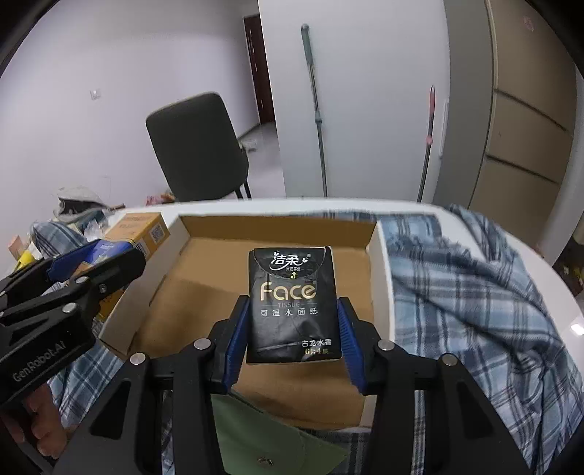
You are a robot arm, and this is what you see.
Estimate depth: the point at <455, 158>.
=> 79.9 centimeters
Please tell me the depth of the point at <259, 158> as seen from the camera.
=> 252.4 centimeters
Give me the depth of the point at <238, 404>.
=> 9.6 centimeters
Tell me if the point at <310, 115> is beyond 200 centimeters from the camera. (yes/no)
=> no
